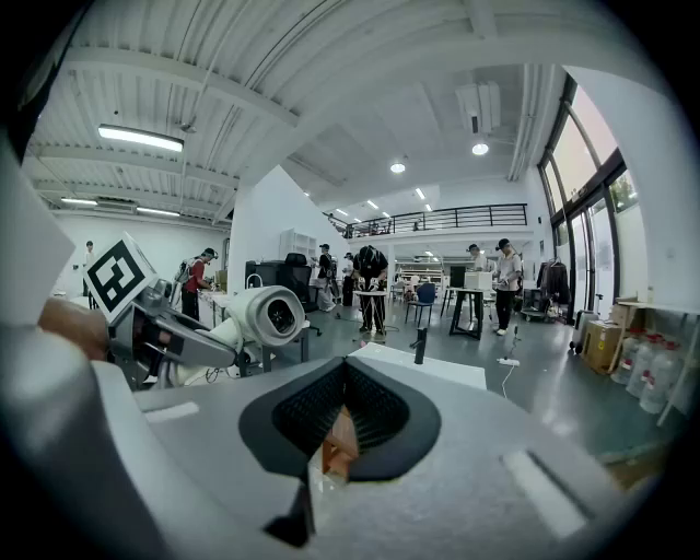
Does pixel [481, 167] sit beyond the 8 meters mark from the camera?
nope
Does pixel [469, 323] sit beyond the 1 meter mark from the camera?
yep
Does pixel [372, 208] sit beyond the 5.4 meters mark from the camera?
yep
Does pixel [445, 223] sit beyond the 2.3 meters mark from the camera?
yep
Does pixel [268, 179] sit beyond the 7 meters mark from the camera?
nope
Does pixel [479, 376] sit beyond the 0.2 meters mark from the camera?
yep
